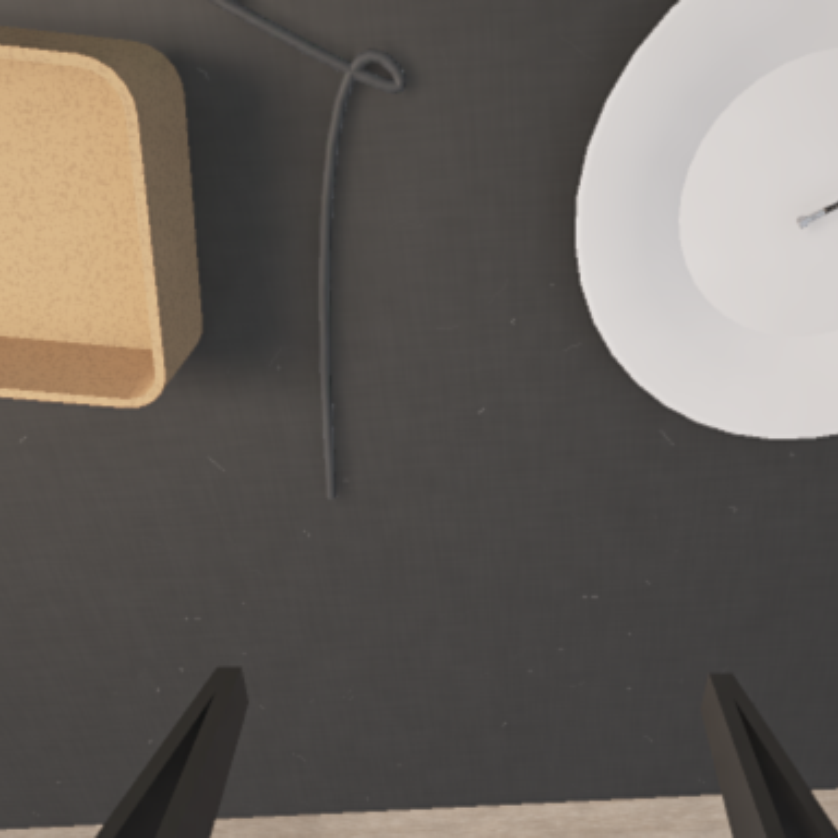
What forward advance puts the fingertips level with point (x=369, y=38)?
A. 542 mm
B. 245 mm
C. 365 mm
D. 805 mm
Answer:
B
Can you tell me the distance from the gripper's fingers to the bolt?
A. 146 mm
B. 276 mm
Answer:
B
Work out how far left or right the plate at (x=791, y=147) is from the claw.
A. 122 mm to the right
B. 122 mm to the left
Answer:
A
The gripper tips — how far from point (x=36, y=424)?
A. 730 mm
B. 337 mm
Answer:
B
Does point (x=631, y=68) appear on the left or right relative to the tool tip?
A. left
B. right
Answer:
B
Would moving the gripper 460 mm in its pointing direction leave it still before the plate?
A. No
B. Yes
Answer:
A
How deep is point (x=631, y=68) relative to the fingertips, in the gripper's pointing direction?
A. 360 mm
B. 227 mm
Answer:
B
